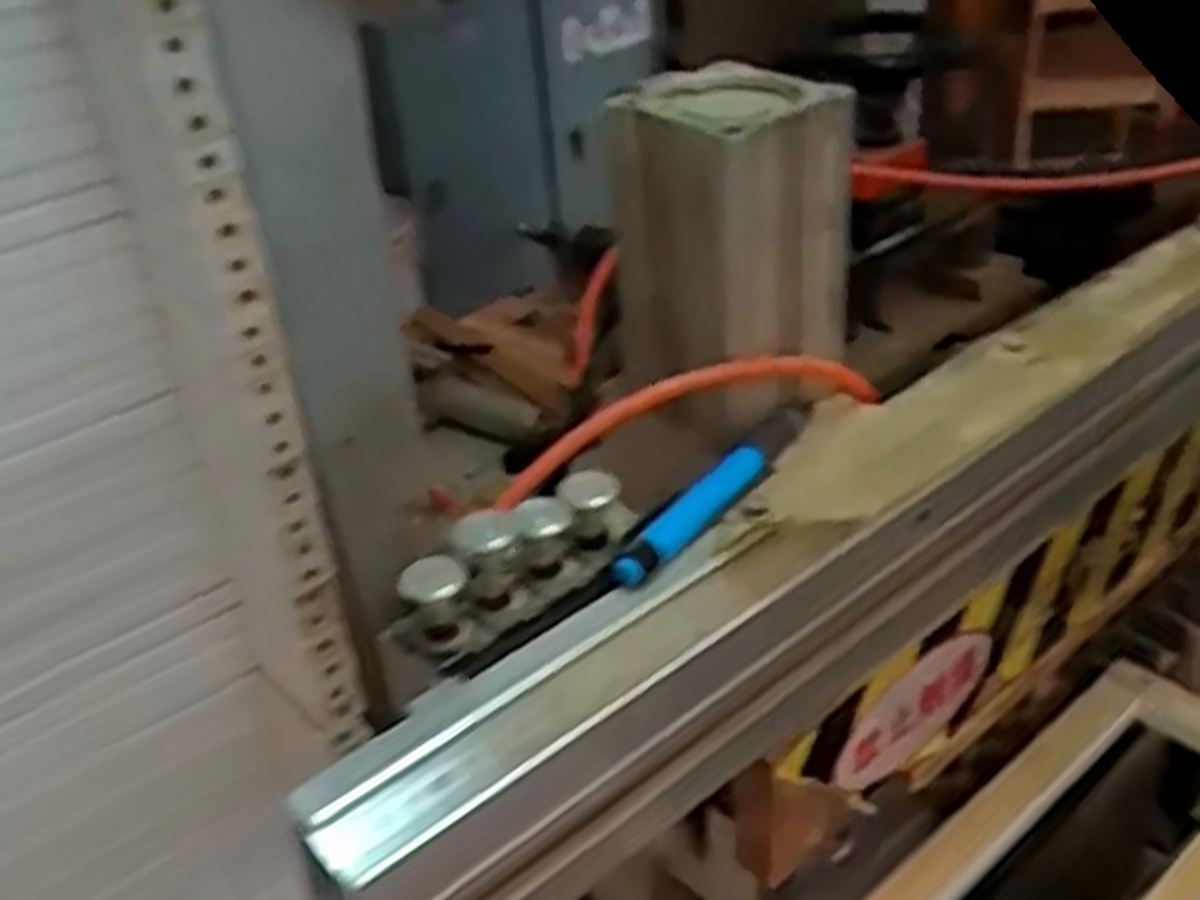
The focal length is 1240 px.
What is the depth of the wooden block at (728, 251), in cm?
44.4
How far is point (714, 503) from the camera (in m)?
0.418
